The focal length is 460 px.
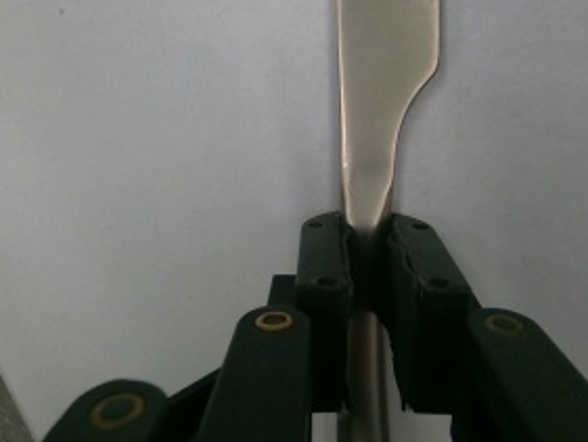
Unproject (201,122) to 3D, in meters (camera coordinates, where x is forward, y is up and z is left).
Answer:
(0.098, 0.021, 0.020)

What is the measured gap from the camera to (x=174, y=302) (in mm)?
110

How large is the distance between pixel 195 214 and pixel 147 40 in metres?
0.038

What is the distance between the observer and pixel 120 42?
9.5 centimetres

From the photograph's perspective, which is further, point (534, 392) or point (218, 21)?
point (218, 21)

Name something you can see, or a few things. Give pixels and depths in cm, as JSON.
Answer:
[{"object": "knife", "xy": [386, 91], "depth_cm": 9.5}]

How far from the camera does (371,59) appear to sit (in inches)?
3.76

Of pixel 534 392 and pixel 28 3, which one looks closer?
pixel 534 392

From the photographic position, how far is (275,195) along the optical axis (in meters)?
0.101

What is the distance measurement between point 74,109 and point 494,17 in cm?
9.1

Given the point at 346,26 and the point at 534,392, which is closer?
the point at 534,392

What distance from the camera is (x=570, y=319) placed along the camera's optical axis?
0.106 meters

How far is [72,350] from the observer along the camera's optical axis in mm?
113

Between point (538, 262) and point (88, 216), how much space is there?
104mm

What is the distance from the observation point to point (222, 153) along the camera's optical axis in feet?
0.327

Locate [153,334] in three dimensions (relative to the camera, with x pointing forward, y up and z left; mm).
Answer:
(112, -27, 34)

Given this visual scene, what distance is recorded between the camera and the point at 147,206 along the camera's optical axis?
0.338ft

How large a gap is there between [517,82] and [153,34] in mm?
77
